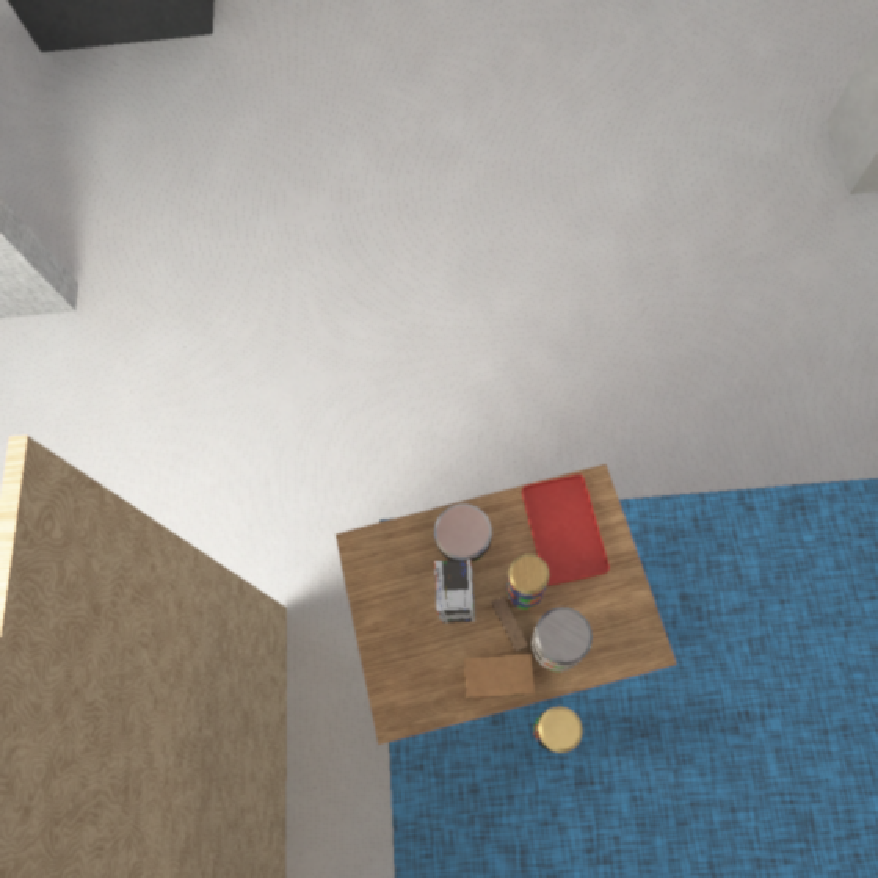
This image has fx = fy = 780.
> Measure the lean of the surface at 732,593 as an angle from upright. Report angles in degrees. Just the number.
90
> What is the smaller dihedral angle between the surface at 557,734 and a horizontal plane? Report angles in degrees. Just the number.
0
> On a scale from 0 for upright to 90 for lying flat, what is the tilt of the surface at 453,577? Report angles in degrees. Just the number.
90
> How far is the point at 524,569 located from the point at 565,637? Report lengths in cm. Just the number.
10.1
